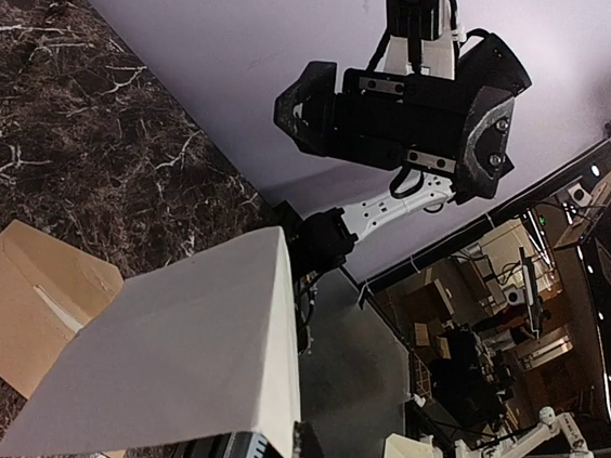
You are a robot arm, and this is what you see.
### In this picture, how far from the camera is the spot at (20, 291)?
26.2 centimeters

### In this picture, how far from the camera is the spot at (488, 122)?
16.8 centimeters

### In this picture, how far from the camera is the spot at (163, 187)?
51.3 centimeters

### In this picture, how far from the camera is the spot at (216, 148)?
69.8 centimeters

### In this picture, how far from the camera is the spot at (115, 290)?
31.8 centimeters

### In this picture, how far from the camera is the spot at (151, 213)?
46.7 centimeters

